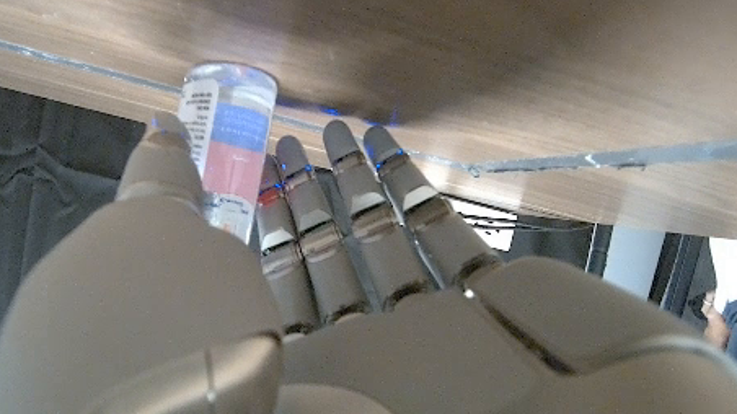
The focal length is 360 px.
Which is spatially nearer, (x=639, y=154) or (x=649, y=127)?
(x=649, y=127)

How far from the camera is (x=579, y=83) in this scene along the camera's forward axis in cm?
10.2

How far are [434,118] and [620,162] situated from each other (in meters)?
0.074

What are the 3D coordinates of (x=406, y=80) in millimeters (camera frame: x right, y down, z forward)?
(11, -36, 119)

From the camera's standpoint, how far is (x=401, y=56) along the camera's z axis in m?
0.102

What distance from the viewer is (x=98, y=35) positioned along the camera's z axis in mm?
125

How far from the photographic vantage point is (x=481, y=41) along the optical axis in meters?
0.088

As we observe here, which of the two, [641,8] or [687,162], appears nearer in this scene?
[641,8]

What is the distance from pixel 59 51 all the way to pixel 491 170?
9.71 inches

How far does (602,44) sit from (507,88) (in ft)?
0.098

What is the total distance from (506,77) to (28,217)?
0.543 metres

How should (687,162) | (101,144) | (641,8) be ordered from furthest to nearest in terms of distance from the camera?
(101,144), (687,162), (641,8)

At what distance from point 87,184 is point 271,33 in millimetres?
448

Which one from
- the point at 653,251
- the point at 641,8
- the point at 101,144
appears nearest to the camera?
the point at 641,8

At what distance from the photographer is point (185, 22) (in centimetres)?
10.2

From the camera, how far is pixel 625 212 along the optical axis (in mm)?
299

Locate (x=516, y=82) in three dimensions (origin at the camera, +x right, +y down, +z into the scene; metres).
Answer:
(0.038, -0.030, 0.107)

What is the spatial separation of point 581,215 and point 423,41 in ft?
1.130

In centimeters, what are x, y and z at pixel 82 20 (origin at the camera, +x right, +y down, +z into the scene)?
(-10.1, -6.1, 11.5)

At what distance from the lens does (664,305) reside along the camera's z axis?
153.5 centimetres

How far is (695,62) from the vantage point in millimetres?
84

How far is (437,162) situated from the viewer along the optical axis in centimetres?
24.7

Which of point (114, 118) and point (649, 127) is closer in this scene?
point (649, 127)
